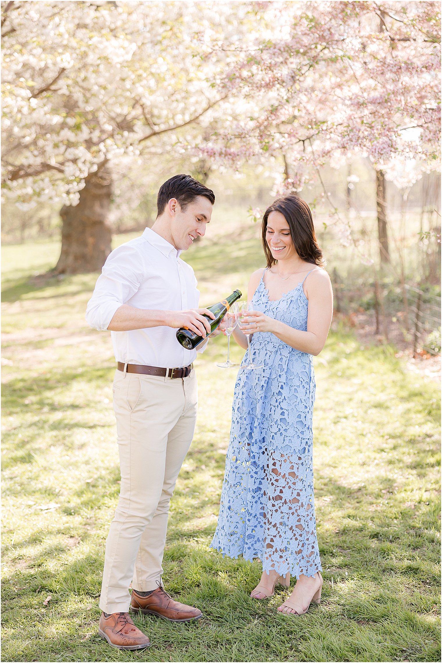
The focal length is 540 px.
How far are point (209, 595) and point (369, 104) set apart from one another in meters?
3.70

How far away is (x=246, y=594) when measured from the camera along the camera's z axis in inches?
122

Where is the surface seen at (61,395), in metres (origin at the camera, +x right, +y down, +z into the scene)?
(-2.12, 0.85, 7.24)

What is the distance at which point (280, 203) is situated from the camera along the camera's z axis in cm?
298

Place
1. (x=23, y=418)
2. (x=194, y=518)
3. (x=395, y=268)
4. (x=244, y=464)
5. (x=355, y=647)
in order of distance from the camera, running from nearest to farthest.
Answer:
(x=355, y=647) < (x=244, y=464) < (x=194, y=518) < (x=23, y=418) < (x=395, y=268)

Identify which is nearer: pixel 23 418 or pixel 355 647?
pixel 355 647

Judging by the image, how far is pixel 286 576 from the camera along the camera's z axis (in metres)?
3.23

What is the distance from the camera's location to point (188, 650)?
8.83 ft

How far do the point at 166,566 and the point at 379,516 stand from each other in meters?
1.61

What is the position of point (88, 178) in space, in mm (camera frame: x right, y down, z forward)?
(-3111, -3592, 12758)

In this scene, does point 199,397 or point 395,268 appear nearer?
point 199,397

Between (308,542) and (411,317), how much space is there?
689cm

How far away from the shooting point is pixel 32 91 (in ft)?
27.7

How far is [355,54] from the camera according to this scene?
4.46m

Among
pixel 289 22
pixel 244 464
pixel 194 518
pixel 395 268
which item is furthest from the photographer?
pixel 395 268

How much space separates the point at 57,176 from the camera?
10156 millimetres

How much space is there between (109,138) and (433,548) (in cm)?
735

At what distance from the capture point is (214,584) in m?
3.19

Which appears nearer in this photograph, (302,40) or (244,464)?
(244,464)

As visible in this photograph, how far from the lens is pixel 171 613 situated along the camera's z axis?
9.53ft

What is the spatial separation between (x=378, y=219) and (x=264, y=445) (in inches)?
270

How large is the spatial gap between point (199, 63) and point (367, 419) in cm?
409

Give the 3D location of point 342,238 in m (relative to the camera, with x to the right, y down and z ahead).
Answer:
(1.21, -0.92, 5.41)
